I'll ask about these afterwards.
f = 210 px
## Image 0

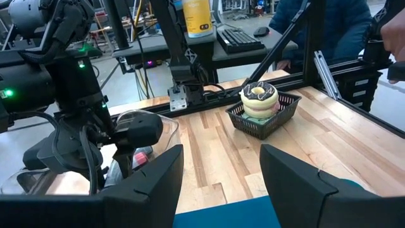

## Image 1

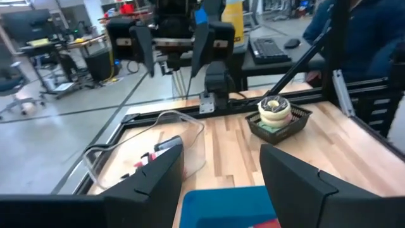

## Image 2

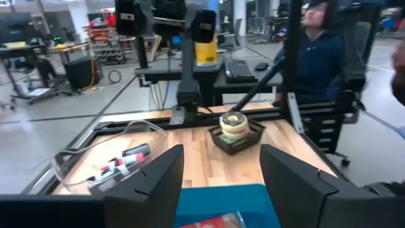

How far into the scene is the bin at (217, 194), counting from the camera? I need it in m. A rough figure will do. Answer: About 0.42 metres
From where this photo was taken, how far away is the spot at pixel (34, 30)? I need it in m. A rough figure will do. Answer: About 3.46 metres
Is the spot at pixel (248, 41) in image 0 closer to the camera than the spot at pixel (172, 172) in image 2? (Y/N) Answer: N
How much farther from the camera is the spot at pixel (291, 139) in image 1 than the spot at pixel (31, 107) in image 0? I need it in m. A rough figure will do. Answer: 0.34 metres
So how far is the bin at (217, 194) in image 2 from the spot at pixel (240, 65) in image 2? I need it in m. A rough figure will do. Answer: About 0.93 metres
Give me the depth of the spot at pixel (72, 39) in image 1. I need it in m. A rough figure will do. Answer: About 3.99 metres
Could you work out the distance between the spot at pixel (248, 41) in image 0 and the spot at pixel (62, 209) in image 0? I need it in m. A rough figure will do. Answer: About 0.90 metres
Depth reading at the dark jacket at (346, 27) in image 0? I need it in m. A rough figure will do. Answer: About 1.11 metres
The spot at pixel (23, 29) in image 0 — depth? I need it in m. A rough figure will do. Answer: About 0.23 metres
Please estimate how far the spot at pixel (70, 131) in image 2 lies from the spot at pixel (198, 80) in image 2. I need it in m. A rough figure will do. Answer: About 2.40 metres
